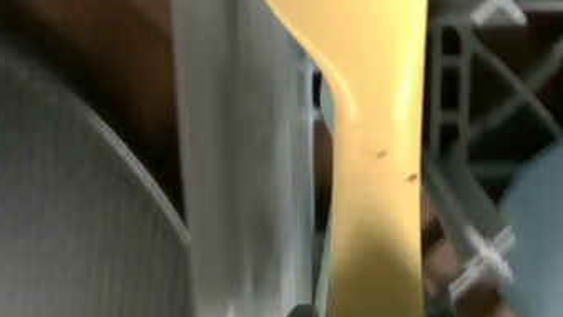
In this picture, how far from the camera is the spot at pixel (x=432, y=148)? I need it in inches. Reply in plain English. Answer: In camera coordinates, the spot at pixel (x=432, y=148) has a depth of 7.0 inches.
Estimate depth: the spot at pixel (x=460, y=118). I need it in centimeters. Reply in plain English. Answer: In camera coordinates, the spot at pixel (x=460, y=118) has a depth of 17.6 centimeters.
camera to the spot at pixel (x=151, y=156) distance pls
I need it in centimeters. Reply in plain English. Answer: From the lens, the spot at pixel (x=151, y=156) is about 21.3 centimeters away.
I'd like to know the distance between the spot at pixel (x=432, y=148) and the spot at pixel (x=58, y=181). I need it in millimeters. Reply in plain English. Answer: As the crow flies, the spot at pixel (x=432, y=148) to the spot at pixel (x=58, y=181) is 140 millimeters.
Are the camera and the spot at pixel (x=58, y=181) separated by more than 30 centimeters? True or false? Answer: False
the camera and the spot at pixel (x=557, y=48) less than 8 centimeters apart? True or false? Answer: False
